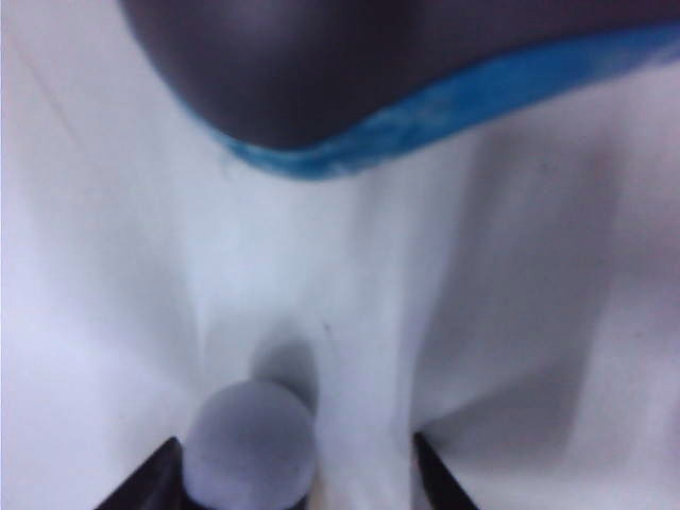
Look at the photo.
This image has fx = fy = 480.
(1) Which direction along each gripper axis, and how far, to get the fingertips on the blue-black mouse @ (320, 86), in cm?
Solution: 0.5 cm right, then 6.5 cm up, then 1.5 cm forward
